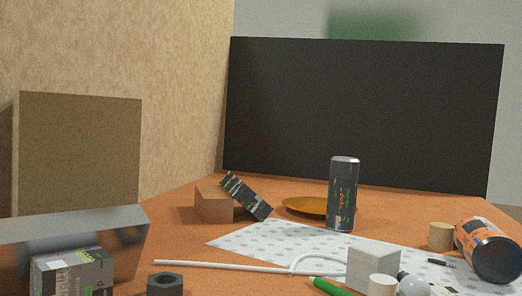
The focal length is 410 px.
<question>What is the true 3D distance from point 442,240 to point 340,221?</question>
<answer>17.0 cm</answer>
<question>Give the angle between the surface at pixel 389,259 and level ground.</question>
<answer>90 degrees</answer>
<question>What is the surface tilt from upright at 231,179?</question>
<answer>38 degrees</answer>
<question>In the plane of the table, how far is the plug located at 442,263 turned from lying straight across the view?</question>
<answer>35 degrees</answer>
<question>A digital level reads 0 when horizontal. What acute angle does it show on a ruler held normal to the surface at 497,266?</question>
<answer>0 degrees</answer>
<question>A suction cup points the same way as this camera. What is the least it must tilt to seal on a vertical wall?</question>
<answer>6 degrees</answer>
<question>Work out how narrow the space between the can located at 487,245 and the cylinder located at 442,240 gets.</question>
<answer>0.9 cm</answer>
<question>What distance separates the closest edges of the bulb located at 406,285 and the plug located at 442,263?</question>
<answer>12.8 cm</answer>
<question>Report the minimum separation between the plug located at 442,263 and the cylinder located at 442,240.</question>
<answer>7.0 cm</answer>
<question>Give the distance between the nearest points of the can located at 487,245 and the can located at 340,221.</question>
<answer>16.6 cm</answer>
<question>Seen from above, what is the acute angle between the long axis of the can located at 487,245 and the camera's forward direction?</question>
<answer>13 degrees</answer>
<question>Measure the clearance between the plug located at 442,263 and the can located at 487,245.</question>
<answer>1.7 cm</answer>
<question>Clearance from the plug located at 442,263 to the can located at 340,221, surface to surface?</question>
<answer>15.4 cm</answer>
